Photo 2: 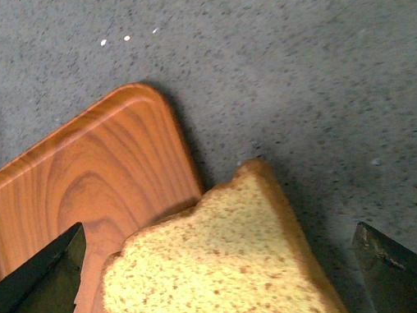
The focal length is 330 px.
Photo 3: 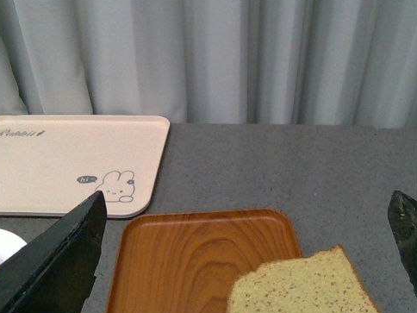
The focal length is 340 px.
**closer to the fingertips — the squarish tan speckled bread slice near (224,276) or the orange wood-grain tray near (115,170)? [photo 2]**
the squarish tan speckled bread slice

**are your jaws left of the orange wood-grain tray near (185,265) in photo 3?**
no

